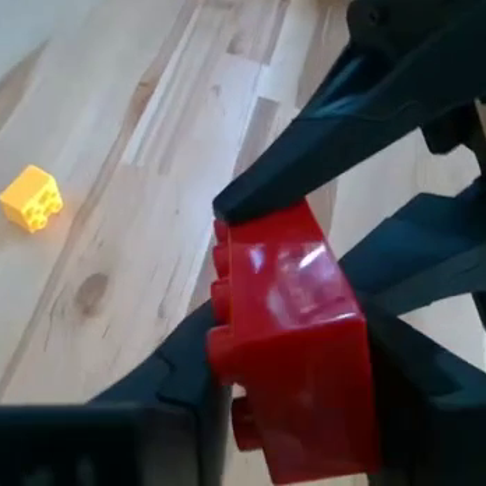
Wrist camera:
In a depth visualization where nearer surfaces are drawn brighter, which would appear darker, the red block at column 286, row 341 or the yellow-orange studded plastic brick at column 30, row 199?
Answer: the yellow-orange studded plastic brick
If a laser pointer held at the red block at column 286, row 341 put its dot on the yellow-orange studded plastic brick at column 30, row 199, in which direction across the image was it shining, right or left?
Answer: left
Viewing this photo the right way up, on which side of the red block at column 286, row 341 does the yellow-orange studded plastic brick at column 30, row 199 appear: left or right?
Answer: left
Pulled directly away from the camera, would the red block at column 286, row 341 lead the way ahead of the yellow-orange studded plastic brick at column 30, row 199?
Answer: no
